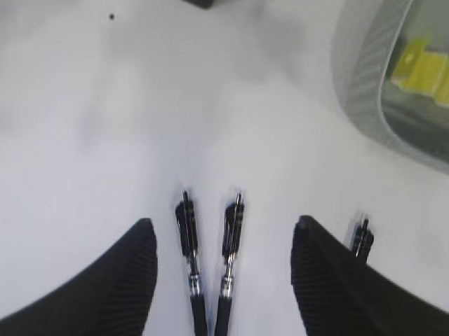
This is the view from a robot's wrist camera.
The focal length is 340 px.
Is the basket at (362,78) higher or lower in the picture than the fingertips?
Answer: Higher.
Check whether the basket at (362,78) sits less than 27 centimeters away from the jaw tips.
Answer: Yes.
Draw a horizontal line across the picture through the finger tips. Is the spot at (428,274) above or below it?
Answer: Below.
